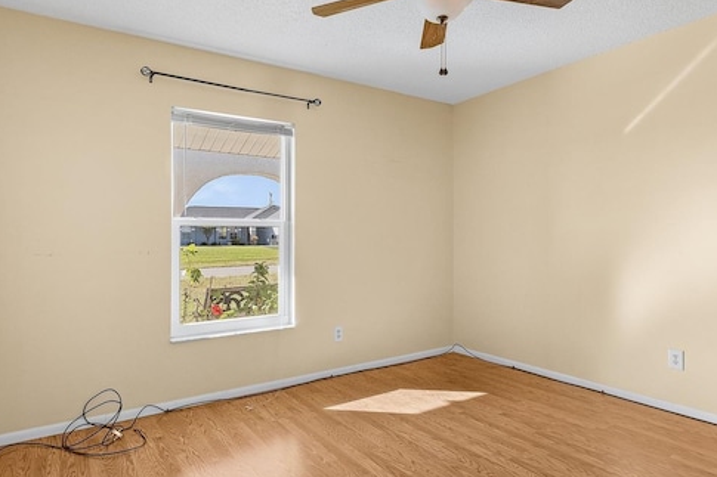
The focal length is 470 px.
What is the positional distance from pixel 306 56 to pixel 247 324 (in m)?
2.09

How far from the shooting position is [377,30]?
308 cm

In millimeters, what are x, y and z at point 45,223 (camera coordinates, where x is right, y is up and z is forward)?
(-1884, 90, 2794)

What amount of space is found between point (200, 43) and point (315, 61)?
853mm

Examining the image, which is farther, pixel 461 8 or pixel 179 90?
pixel 179 90

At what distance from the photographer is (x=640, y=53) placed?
3.31 m

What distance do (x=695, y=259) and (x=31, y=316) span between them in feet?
13.4

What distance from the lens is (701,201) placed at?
3034 millimetres

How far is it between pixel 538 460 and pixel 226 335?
2186 millimetres

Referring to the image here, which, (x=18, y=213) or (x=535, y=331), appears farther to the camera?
(x=535, y=331)

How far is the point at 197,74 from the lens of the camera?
10.9 ft

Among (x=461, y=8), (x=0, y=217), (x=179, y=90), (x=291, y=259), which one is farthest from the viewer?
(x=291, y=259)

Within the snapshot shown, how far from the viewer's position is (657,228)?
3.26 metres

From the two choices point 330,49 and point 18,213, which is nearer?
point 18,213

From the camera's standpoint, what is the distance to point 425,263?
4.63m

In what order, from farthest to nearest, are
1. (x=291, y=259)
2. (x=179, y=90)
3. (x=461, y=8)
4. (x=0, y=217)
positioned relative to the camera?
(x=291, y=259) > (x=179, y=90) > (x=0, y=217) > (x=461, y=8)

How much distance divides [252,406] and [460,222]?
8.74 feet

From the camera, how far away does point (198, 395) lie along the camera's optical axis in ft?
11.0

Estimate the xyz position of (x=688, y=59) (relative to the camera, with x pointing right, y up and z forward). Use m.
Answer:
(2.12, 1.15, 3.07)

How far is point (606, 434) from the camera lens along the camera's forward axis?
285 centimetres

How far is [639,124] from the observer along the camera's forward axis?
11.0 feet

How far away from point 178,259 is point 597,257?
3.10 meters

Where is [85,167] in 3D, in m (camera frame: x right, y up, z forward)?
(-1.72, 0.45, 2.92)
